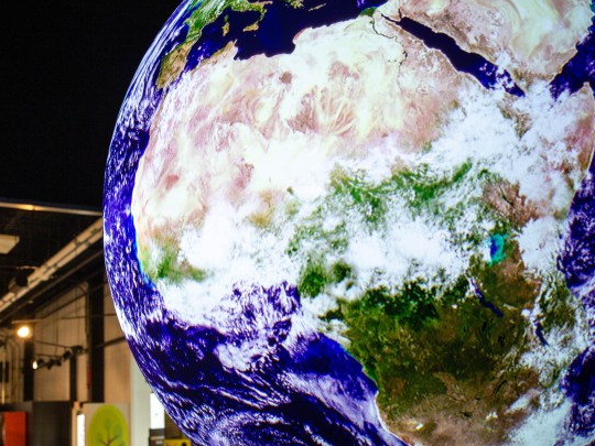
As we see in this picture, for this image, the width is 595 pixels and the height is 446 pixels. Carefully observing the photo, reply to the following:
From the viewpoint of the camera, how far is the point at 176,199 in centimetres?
121

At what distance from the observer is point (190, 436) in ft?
4.71

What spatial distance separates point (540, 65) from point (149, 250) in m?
0.67

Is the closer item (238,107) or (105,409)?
(238,107)

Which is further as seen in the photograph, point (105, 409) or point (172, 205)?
point (105, 409)

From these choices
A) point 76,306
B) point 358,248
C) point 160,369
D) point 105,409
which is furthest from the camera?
point 76,306

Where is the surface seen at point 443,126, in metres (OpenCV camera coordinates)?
(0.20, -0.14, 1.08)

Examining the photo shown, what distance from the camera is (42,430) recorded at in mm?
20238

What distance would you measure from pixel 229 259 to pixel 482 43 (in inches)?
19.1

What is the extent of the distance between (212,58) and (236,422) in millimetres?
601

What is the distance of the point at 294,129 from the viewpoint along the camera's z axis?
1128 mm

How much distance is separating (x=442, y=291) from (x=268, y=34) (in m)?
0.49

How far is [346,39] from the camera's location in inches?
45.6

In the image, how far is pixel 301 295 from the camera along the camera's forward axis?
1081 mm

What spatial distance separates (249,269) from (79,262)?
15.7 m

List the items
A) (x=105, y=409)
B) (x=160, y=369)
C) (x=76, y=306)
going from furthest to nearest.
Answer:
(x=76, y=306), (x=105, y=409), (x=160, y=369)

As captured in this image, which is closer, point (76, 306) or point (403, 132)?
point (403, 132)

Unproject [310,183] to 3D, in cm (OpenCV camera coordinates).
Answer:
(2, -6, 110)

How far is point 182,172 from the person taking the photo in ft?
3.96

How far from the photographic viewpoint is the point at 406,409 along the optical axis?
1.11m

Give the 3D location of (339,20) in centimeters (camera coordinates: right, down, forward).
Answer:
(6, -31, 118)

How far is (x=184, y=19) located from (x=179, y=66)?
0.15 meters

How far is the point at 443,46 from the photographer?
1.13 m
